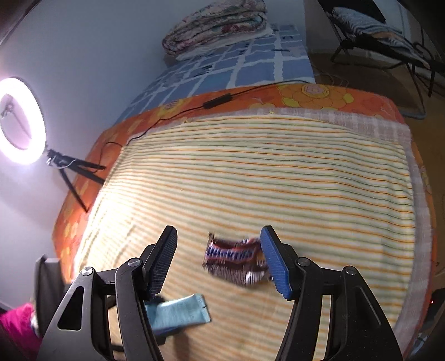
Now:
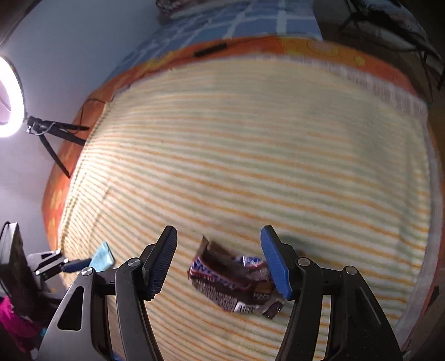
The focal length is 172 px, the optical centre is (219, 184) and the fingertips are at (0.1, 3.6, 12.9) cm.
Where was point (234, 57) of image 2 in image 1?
[239, 112]
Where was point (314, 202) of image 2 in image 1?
[305, 234]
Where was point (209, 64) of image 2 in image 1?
[218, 119]
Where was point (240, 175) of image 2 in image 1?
[248, 217]
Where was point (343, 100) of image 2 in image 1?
[331, 145]
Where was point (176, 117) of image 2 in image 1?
[191, 168]
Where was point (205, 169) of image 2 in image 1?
[220, 213]
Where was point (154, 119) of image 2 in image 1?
[172, 168]
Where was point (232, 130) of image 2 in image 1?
[239, 180]
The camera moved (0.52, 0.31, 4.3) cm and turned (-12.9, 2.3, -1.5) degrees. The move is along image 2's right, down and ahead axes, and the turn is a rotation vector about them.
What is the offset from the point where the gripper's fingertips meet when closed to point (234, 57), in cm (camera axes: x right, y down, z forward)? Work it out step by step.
Match in image 1: (239, 112)
Lens distortion: too large to triangulate
Estimated depth ≈ 19.8 cm
Right of the camera ≈ 2.2 cm
Down from the camera ≈ -18.4 cm
From the fingertips = (right, down, depth) - fingertips = (2.2, -18.4, 19.8) - (0.1, 3.6, 12.9) = (2.1, -22.0, 6.9) cm
Between the fingers? no
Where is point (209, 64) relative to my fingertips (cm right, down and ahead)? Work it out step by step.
Match in image 1: (218, 119)
Lens distortion: too large to triangulate
Estimated depth ≈ 21.1 cm
Right of the camera ≈ -1.5 cm
Down from the camera ≈ -18.0 cm
From the fingertips = (right, down, depth) - fingertips = (-1.5, -18.0, 21.1) - (0.1, 3.6, 12.9) = (-1.6, -21.6, 8.2) cm
Between the fingers? no
